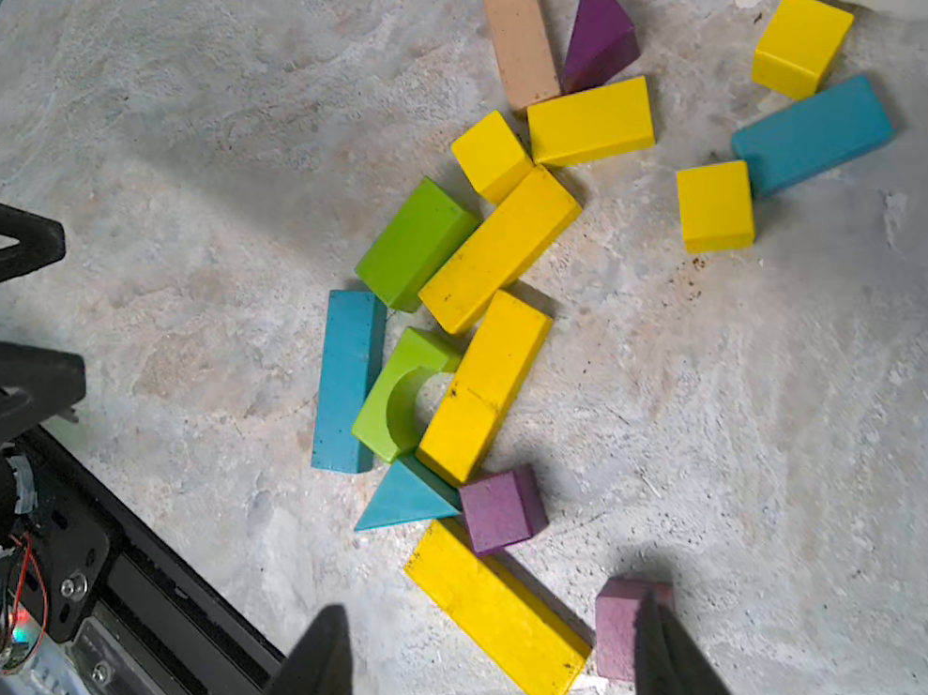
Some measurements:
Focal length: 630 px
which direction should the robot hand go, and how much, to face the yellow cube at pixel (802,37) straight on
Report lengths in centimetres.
14.0 cm to the right, 5.2 cm up
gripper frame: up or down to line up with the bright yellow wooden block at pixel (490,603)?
Down
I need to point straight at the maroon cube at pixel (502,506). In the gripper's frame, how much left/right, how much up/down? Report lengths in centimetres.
1.0 cm to the right, 12.5 cm down
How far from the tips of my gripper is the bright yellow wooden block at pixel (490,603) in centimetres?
About 21.6 cm
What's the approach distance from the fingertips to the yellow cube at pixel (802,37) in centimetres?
About 23.1 cm
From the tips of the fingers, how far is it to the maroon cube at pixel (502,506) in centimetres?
About 19.5 cm
